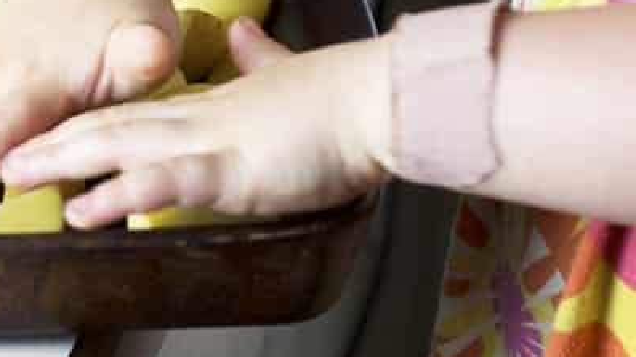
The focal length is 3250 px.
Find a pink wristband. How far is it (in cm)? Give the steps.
Position in the image: (446, 95)
Endpoints: (439, 186), (450, 7)
Span in pixels = √((450 − 439)² + (186 − 7)²) = 179 px
True span ≈ 4.5 cm
Distance = focal length × true span / span in pixels = 3250 × 4.5 / 179 = 81.7 cm
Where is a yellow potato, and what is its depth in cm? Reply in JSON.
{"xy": [10, 216], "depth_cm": 81.1}
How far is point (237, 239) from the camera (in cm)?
78.3
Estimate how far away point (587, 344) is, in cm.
92.1
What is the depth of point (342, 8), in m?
0.92
